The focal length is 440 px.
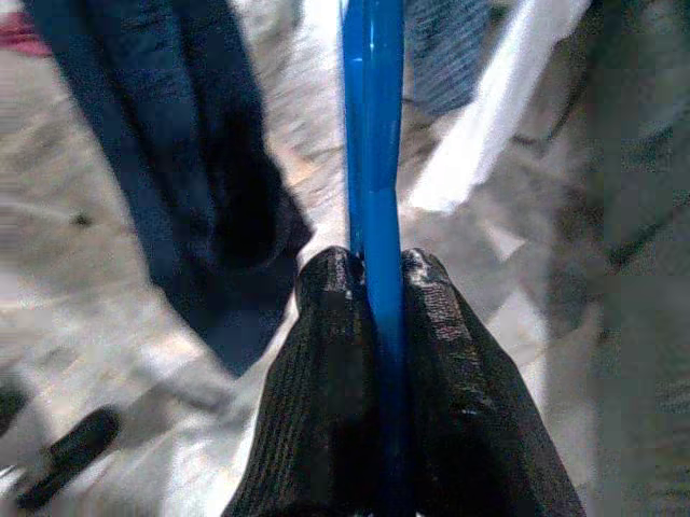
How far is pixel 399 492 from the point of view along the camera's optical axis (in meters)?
0.06

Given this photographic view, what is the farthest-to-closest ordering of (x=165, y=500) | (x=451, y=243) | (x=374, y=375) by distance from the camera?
(x=451, y=243) > (x=165, y=500) > (x=374, y=375)

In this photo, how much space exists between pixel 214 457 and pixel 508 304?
689 millimetres

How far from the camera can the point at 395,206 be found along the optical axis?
0.08 meters

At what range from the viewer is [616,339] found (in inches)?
32.43

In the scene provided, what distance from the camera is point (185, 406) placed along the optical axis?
794 mm

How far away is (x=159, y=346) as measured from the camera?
844mm

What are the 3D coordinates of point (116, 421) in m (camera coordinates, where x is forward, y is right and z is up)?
(0.760, -0.404, -0.295)

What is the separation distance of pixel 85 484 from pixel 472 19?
97.7 cm

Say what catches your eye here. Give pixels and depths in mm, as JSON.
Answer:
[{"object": "bar", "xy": [372, 162], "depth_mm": 76}]

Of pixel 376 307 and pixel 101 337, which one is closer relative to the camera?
pixel 376 307

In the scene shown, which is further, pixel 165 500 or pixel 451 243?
pixel 451 243

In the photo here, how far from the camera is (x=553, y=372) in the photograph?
0.92 metres

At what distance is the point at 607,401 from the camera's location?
0.80 m

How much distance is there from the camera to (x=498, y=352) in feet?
0.22

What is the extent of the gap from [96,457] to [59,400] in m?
0.13

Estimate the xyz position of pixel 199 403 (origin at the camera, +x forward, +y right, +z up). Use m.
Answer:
(0.800, -0.270, -0.276)

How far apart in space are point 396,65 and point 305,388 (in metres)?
0.06
